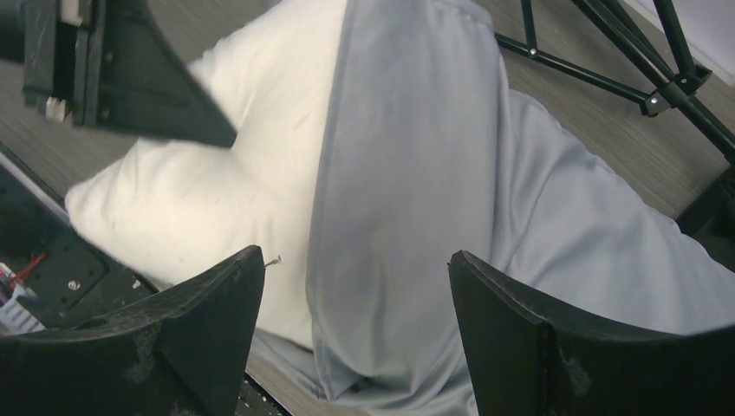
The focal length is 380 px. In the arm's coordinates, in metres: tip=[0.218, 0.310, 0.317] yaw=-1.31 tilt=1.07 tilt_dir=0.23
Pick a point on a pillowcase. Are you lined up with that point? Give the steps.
Pillowcase: pixel (416, 173)
Going straight down, the gripper lands at: (349, 268)
Error right in the picture ≈ 0.041 m
Error up in the picture ≈ 0.057 m
Picture right, in the arm's axes = (cos(yaw), sin(yaw)) = (cos(-1.31), sin(-1.31)) = (0.258, -0.966)
Picture up, in the arm's axes = (-sin(yaw), cos(yaw)) = (0.966, 0.258)
Move = error right × picture right + error up × picture up = 0.041 × (0.258, -0.966) + 0.057 × (0.966, 0.258) = (0.066, -0.025) m
Target = tip + move = (0.218, 0.310) + (0.066, -0.025) = (0.284, 0.285) m
Length of the move = √(0.066² + (-0.025)²) = 0.071 m
Lined up (within 0.02 m)? 0.071 ≥ 0.02, so no
